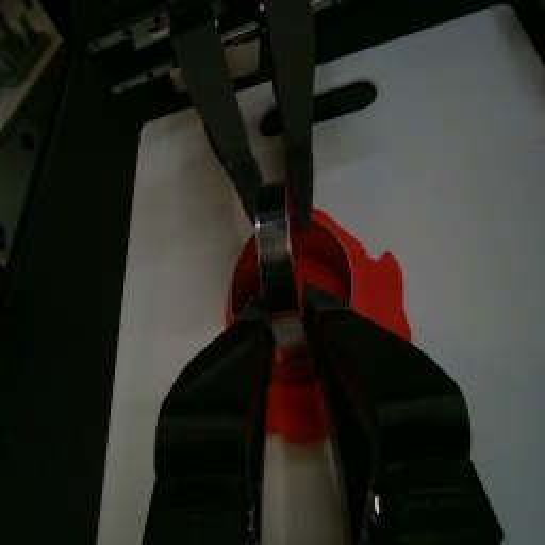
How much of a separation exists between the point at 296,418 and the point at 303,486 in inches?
0.97

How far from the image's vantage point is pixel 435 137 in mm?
214

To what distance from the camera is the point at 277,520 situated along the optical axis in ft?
0.523

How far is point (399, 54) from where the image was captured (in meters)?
0.248

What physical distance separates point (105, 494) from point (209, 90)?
0.563 ft

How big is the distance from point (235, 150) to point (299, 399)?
97 mm

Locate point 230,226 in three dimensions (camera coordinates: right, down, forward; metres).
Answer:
(-0.028, -0.023, 0.228)

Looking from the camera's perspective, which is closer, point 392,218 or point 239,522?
point 239,522

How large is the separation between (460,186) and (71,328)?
26.4 cm

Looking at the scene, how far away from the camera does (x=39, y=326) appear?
238mm

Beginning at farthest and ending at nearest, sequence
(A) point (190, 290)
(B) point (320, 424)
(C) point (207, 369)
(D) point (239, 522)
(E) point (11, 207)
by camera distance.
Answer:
(E) point (11, 207), (A) point (190, 290), (B) point (320, 424), (C) point (207, 369), (D) point (239, 522)

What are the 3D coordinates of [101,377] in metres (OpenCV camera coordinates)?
(-0.109, 0.051, 0.211)

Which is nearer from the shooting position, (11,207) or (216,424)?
(216,424)

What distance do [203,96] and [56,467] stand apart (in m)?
0.182

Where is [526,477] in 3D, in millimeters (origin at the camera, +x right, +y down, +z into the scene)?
(110, 67, 143)

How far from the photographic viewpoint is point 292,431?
6.43 inches

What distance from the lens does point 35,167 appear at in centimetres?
30.5

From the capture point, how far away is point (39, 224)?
277mm

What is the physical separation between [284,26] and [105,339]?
18.0 cm

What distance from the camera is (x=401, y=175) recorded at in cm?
21.0

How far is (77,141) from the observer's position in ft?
0.999

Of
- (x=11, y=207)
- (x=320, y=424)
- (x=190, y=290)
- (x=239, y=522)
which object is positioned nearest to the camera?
(x=239, y=522)

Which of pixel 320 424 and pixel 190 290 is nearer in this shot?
pixel 320 424
